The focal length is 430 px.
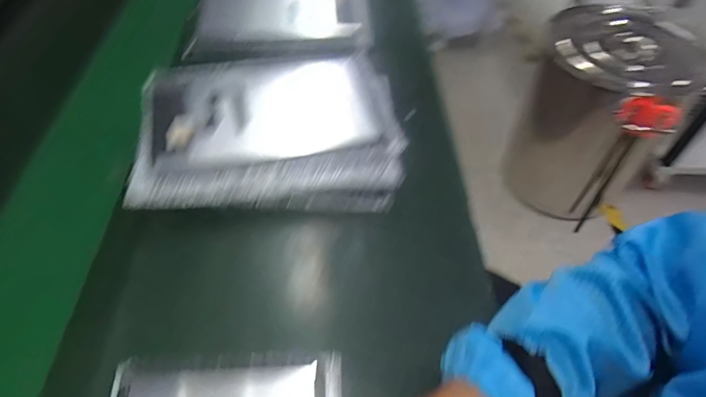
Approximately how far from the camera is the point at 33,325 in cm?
56.0

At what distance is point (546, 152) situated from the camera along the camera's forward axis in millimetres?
1472

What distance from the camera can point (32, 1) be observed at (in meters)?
1.27

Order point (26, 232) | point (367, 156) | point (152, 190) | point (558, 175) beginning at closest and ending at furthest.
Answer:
point (152, 190), point (367, 156), point (26, 232), point (558, 175)

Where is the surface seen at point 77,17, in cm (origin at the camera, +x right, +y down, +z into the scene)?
(-84.3, -55.4, 132.5)

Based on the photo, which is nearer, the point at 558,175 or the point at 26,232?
the point at 26,232

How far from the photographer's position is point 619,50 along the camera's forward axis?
1174 millimetres

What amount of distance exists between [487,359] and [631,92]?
3.334ft

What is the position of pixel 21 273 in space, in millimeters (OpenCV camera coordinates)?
(-436, 99, 570)

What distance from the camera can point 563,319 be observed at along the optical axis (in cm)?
33.5

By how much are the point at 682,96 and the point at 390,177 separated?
0.96 meters

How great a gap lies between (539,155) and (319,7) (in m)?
1.11

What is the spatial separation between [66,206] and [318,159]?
0.39m

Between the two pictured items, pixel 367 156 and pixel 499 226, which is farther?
pixel 499 226

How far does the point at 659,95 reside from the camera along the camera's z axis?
3.391 ft

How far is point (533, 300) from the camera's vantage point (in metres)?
0.36

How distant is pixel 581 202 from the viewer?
5.116 feet

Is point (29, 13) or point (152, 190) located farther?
point (29, 13)

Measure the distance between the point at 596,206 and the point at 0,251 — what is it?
5.458 feet

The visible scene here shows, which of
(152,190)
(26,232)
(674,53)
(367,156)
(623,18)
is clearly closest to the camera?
(152,190)

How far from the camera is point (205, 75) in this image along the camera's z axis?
20.17 inches

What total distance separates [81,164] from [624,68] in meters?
1.21

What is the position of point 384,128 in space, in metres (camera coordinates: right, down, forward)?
(0.036, -0.078, 0.484)
